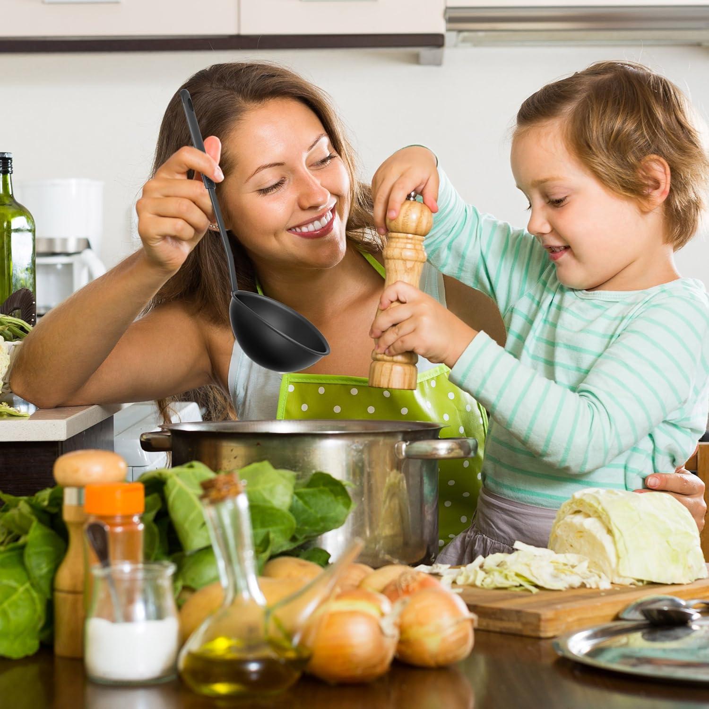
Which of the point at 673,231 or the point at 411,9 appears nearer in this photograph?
the point at 673,231

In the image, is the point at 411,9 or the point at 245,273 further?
the point at 411,9

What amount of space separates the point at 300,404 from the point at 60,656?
764mm

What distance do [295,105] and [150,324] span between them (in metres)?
0.43

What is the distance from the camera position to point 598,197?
3.52 feet

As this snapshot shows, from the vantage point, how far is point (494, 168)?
3031 mm

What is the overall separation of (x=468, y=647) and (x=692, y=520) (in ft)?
1.00

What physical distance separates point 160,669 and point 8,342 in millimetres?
880

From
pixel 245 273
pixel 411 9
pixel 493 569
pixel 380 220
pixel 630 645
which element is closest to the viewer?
pixel 630 645

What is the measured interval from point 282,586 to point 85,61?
2.77 meters

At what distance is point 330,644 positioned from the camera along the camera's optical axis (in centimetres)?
54

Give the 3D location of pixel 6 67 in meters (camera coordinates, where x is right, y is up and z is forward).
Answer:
(-1.14, 0.94, 2.99)

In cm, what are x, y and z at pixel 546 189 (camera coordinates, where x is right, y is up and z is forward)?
(23, 20, 109)

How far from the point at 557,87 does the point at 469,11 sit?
4.80 ft

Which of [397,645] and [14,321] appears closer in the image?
[397,645]

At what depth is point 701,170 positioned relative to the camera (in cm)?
114

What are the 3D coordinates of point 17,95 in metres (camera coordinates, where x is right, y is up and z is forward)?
(-1.11, 0.85, 3.01)

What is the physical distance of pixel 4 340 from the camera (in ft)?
4.39

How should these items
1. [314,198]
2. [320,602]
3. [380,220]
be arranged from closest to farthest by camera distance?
[320,602] → [380,220] → [314,198]

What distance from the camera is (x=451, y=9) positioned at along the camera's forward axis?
249cm

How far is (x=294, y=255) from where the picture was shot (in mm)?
1356

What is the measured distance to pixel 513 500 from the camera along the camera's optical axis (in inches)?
45.6

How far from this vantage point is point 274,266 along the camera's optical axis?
1.51 meters
